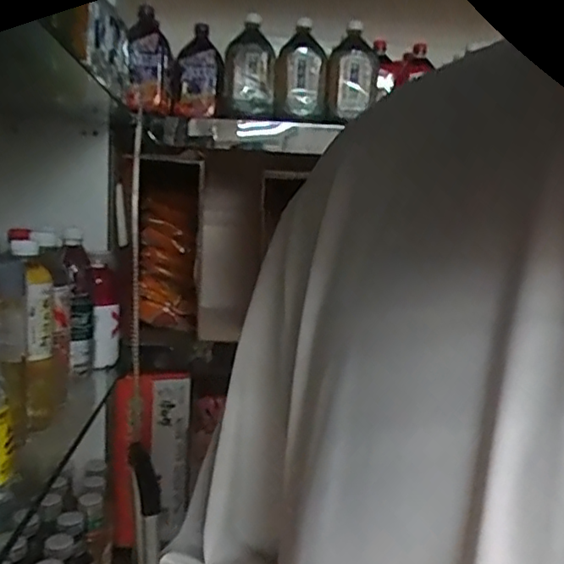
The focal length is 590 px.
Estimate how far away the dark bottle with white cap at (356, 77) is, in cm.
113.6
